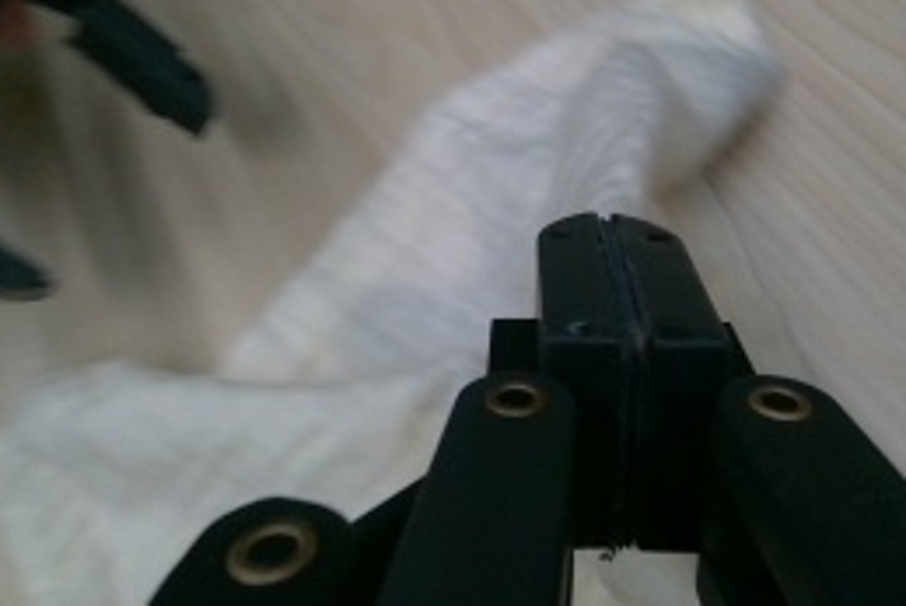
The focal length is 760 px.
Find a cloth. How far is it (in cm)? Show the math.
Location: (134, 450)
Endpoints: (22, 581), (763, 46)
Span in pixels = √((763 - 22)² + (581 - 46)²) = 914 px
Real span ≈ 23.1 cm
Depth = focal length × real span / span in pixels = 760 × 23.1 / 914 = 19.2 cm
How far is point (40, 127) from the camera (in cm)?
25.0
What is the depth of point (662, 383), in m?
0.076
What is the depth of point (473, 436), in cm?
6.7
